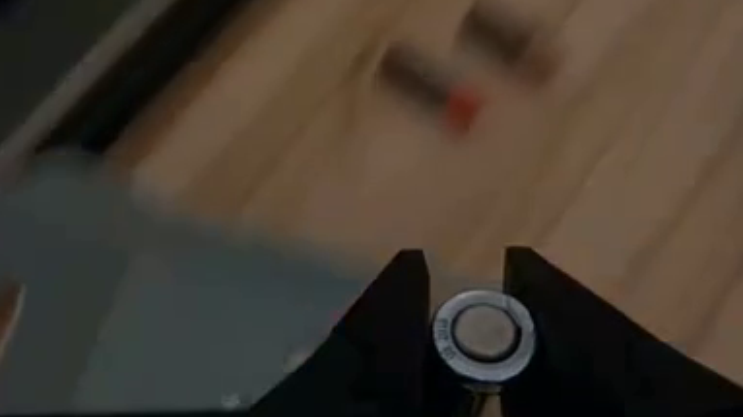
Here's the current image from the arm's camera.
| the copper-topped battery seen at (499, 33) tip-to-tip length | 48 mm |
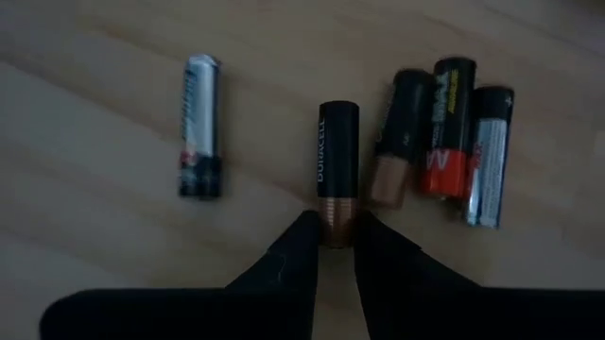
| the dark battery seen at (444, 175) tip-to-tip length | 49 mm |
